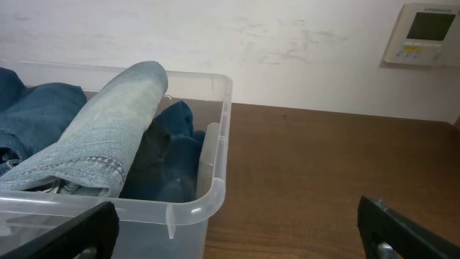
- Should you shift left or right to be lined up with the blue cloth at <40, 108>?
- left
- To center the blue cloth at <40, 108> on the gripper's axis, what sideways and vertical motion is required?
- left by 24.7 cm and down by 3.0 cm
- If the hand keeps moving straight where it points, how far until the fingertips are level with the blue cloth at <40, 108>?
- 21.3 cm
